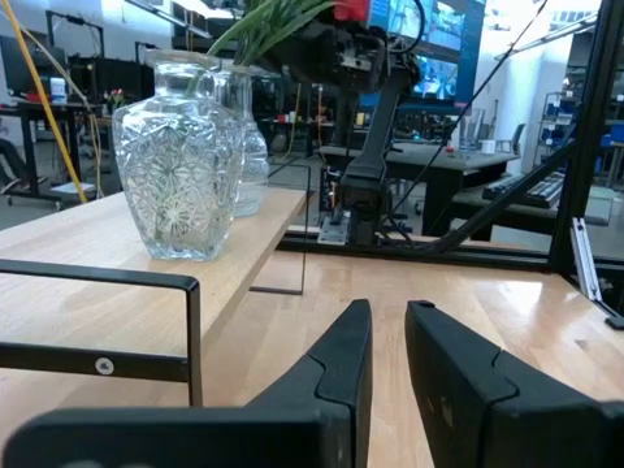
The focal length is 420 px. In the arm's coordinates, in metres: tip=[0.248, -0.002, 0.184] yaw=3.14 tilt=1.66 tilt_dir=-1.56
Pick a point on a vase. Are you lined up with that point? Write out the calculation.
Vase: at (177, 131)
Where the gripper would land if lowered straight down: below the image
Offset right in the image ≈ -0.113 m
Offset up in the image ≈ 0.150 m
Image right, in the arm's axes = (cos(yaw), sin(yaw)) = (cos(3.14), sin(3.14)) = (-1.000, 0.002)
Image up, in the arm's axes = (-sin(yaw), cos(yaw)) = (-0.002, -1.000)
Move = offset right × image right + offset up × image up = -0.113 × (-1.000, 0.002) + 0.150 × (-0.002, -1.000) = (0.113, -0.150) m
Goal = tip + move = (0.248, -0.002) + (0.113, -0.150) = (0.361, -0.152) m
Distance to move = √(0.113² + (-0.150)²) = 0.188 m
Lined up (within 0.02 m)? 0.188 ≥ 0.02, so no
